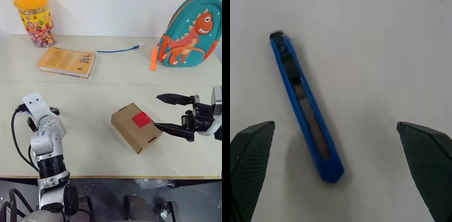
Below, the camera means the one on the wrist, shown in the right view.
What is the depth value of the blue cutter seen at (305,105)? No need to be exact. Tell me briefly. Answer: Somewhere near 13 centimeters.
